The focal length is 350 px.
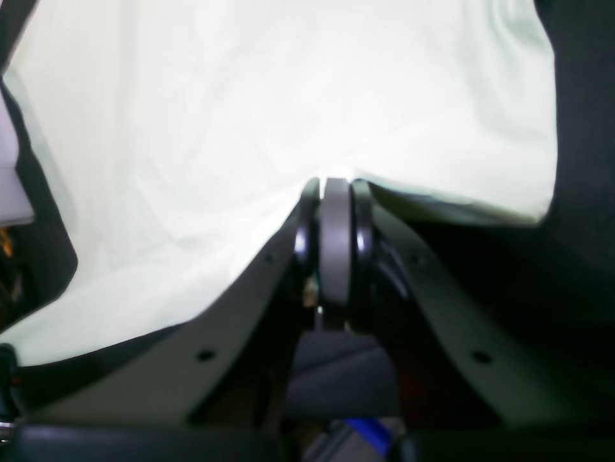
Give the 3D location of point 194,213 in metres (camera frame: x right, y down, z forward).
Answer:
(-0.110, -0.017, 0.357)

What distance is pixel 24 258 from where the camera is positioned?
735 millimetres

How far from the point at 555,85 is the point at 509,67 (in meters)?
0.02

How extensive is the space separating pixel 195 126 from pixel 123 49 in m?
0.13

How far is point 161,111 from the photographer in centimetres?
35.4

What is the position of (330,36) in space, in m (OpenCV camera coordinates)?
(0.016, -0.125, 0.225)

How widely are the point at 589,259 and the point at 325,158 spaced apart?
167 mm

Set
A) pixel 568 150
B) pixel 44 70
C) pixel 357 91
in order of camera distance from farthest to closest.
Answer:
pixel 44 70 → pixel 357 91 → pixel 568 150

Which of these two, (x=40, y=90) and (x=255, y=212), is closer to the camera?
(x=255, y=212)

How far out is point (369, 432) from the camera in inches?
13.21

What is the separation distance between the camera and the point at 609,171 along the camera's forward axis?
0.494ft

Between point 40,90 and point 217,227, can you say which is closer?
point 217,227

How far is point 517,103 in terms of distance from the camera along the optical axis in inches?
6.60

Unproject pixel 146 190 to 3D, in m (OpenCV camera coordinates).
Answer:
(-0.174, -0.044, 0.402)

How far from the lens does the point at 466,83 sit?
18.1 centimetres

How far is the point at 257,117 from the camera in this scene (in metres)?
0.28

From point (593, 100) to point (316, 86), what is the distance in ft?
0.53

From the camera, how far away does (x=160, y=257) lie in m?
0.40

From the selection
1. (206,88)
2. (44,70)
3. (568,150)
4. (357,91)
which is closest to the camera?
(568,150)

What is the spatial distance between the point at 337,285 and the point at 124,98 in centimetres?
38.9

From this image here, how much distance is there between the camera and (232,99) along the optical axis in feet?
0.95

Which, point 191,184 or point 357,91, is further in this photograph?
point 191,184

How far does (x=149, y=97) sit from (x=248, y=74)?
0.455ft
